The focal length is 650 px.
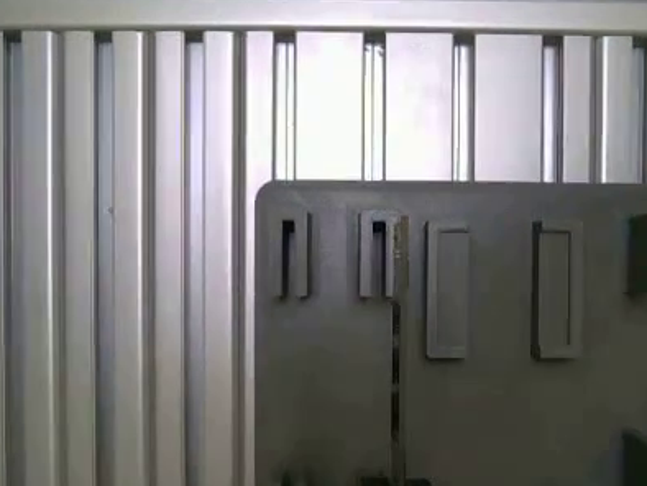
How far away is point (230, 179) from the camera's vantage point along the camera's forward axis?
290mm

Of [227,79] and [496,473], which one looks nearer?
[496,473]

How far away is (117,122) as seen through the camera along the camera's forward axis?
0.29m

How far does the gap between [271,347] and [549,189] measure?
0.14 m

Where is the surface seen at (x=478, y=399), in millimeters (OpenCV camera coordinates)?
(67, 68, 273)

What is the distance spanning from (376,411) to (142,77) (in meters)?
0.18

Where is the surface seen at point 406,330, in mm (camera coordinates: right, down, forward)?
(36, 38, 275)

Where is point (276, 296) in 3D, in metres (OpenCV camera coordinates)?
(-0.020, 0.023, 0.279)

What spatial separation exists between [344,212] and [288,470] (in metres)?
0.11

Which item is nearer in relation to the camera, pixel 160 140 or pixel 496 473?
pixel 496 473

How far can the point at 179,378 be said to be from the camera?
0.930 feet

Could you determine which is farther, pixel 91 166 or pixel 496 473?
pixel 91 166

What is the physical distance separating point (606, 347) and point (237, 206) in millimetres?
173

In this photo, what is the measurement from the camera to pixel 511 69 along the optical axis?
0.29 m

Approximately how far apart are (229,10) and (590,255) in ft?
0.63

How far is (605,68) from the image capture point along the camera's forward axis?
290mm

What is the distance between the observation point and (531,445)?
271 millimetres

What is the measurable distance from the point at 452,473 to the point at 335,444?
52mm

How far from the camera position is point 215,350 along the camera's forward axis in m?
0.28

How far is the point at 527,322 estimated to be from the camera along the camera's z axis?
0.28 meters

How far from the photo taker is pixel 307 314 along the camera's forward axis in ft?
0.91
